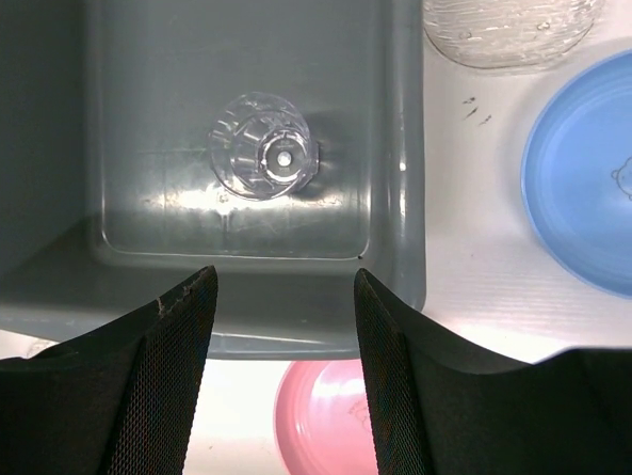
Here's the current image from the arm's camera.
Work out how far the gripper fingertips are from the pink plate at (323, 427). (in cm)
31.9
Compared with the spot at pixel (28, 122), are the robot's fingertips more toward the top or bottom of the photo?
bottom
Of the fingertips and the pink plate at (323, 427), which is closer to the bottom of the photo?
the pink plate at (323, 427)
